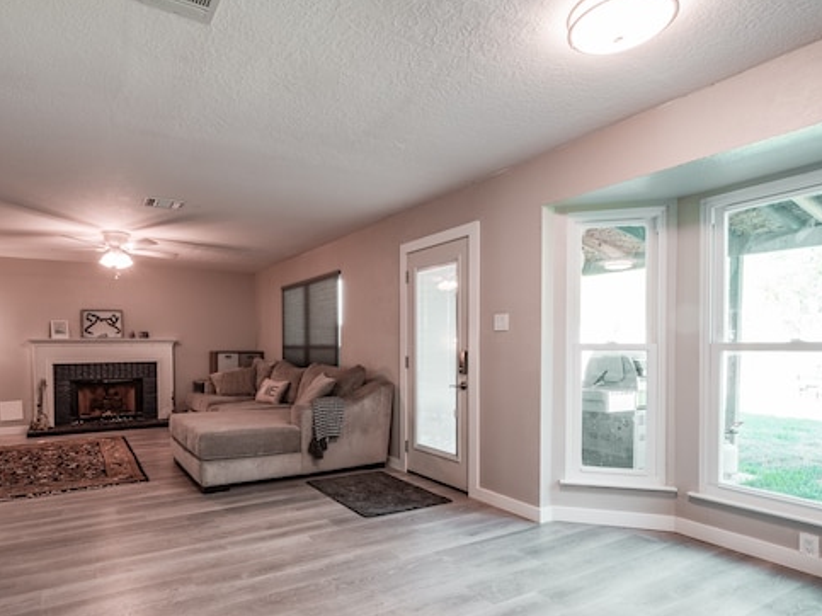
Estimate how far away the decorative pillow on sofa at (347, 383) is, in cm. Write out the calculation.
Edge pixels: (335, 380), (366, 380)
True size ≈ 28.8 cm
Size in the image = 366 - 335 = 31 px
Focal length ≈ 490 px
Depth = focal length × true size / size in the image = 490 × 28.8 / 31 = 455.2 cm
